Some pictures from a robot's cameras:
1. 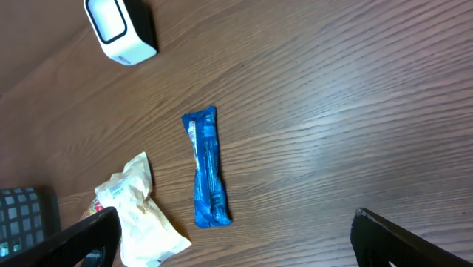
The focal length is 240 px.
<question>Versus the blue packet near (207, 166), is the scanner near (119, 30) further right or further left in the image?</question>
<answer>left</answer>
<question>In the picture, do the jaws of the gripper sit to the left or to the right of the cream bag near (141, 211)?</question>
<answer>right</answer>
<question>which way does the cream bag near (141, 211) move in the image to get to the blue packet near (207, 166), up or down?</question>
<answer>up</answer>
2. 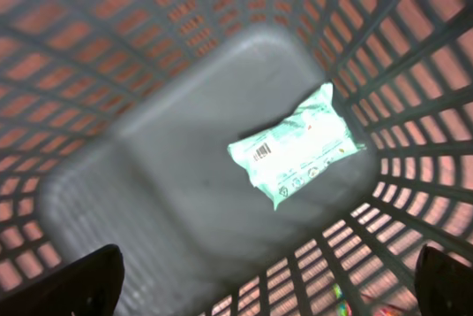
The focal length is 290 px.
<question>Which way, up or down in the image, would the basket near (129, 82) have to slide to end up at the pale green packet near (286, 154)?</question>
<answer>down</answer>
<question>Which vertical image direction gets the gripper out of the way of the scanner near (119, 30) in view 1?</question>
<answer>down</answer>
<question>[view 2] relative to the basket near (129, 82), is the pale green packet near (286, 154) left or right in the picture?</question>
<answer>right</answer>
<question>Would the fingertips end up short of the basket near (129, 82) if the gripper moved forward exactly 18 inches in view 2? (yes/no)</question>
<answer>no</answer>
